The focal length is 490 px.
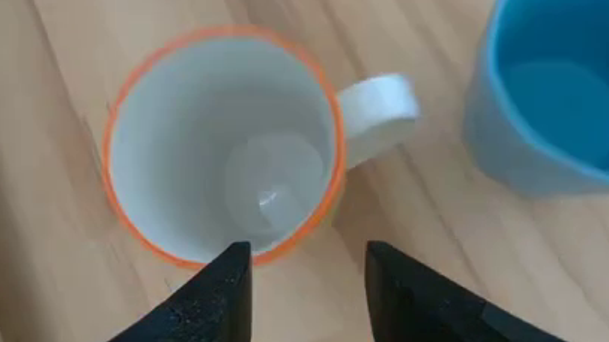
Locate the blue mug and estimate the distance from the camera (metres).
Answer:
(608, 54), 0.225 metres

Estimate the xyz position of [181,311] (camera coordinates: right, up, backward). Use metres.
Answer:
(-0.018, -0.021, -0.070)

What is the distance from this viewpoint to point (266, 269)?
25.7 cm

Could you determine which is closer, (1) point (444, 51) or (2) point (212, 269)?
(2) point (212, 269)

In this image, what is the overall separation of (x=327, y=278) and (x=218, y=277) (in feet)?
0.570

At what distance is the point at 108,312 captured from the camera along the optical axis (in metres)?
0.264

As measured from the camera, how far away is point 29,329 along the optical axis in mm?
269

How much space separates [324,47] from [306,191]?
0.272 feet

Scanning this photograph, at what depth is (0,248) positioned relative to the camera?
281mm

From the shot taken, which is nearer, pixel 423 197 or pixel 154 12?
pixel 423 197

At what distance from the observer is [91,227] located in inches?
10.83

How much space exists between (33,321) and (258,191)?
0.154 metres

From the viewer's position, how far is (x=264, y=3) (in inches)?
11.24

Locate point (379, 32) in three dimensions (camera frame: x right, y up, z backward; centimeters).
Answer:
(4.1, 7.7, -27.2)

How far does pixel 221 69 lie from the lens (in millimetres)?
191

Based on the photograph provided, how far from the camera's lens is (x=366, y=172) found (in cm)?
25.9

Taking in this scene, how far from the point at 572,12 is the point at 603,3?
0.012 meters

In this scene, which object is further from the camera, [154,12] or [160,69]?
[154,12]
